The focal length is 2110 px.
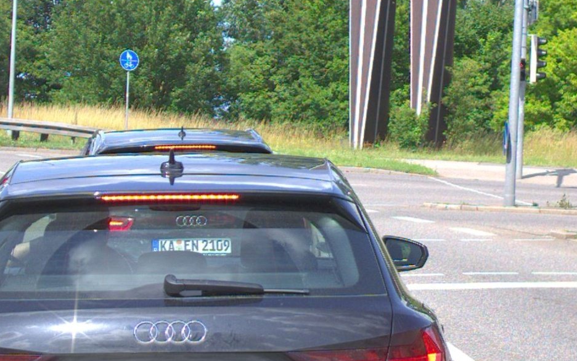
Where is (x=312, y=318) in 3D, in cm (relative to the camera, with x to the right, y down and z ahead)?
(6, 37, 568)

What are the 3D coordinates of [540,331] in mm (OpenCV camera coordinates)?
(1809, 1073, 15167)

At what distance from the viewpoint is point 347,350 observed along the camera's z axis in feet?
19.2

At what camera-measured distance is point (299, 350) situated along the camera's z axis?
19.0 ft

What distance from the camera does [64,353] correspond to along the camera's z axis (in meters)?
5.74

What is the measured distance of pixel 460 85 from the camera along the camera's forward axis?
64.1m

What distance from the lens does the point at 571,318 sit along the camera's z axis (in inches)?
637

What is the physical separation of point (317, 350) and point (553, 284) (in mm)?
13487

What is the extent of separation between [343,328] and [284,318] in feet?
0.55

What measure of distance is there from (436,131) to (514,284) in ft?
145

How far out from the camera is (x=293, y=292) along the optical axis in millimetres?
6044

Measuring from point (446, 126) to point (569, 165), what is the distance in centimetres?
831

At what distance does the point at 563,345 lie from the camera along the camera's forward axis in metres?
14.2

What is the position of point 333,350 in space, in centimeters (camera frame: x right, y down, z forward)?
(12, 47, 589)

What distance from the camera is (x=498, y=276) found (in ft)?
65.0

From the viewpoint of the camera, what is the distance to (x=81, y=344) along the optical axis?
18.7 ft
